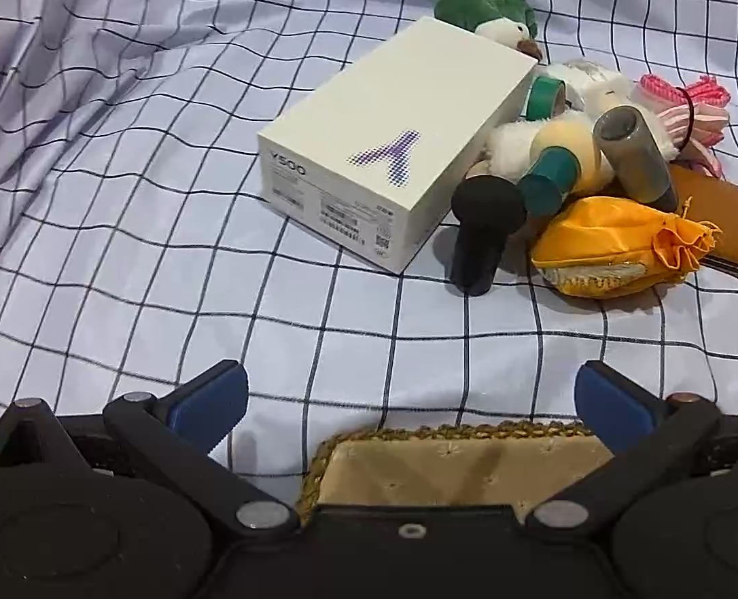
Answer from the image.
<question>How far does the spot at (520, 346) lie from the point of view of this shot? A rough figure will do.</question>
<answer>9 in</answer>
<question>Is the spot at (163, 124) nearer to the camera than the spot at (605, 206), or the other way round?</question>
<answer>The spot at (605, 206)</answer>
<question>Depth to the spot at (134, 236), please. A rough figure will do.</question>
<answer>11 in</answer>
<question>Please report the distance between the lens and the spot at (442, 598). A rough figure will do.</question>
<answer>2 in</answer>
<question>How far does the spot at (459, 15) sit from the spot at (163, 124)? A rough figure will do.</question>
<answer>10 in</answer>
<question>Any idea how far the spot at (442, 598) is from the spot at (134, 236)? A rough figure will do.</question>
<answer>11 in</answer>
<question>I want to know how far the spot at (453, 32) is from the camera. A rough figure will do.</question>
<answer>12 in</answer>
<question>What distance is the spot at (459, 15) from the camera at? A rough figure will do.</question>
<answer>14 in</answer>
